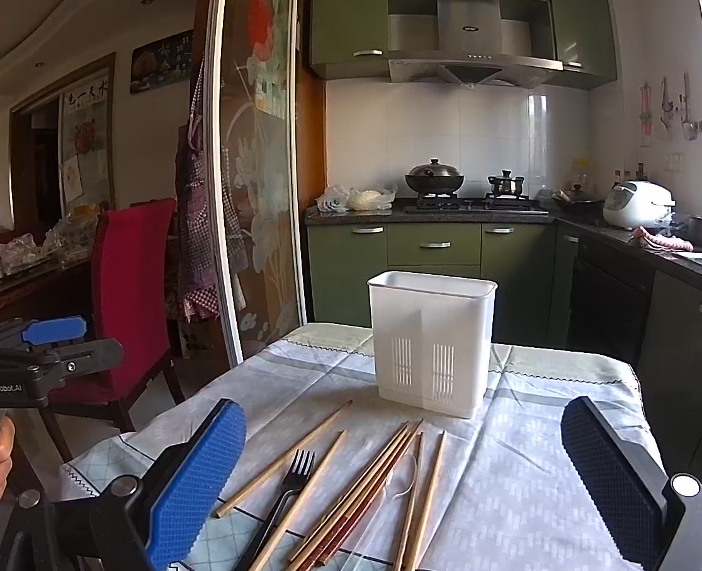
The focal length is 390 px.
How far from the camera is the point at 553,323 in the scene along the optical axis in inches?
72.23

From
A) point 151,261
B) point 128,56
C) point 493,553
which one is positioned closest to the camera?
point 493,553

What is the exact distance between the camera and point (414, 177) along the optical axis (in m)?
1.982

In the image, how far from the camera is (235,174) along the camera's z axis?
1179 mm

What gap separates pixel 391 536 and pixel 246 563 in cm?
12.6

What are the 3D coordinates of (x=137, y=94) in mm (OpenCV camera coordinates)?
(-1671, -1440, 2381)

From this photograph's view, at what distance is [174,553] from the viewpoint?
2.74 inches

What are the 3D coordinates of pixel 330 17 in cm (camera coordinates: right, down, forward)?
(-15.5, -145.4, 174.9)

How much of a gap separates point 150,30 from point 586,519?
342.5 cm

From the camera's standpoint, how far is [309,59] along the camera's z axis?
184.8 cm

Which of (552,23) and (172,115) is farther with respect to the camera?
(172,115)

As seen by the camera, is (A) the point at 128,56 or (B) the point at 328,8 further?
(A) the point at 128,56

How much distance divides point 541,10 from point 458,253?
5.205 ft

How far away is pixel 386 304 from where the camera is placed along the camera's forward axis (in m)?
0.444

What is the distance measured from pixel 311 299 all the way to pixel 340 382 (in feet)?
5.011

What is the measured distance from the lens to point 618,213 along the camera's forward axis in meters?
1.320

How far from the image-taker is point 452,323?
1.319ft

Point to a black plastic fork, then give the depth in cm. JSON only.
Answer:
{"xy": [279, 503], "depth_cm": 31.9}

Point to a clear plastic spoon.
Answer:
(354,560)
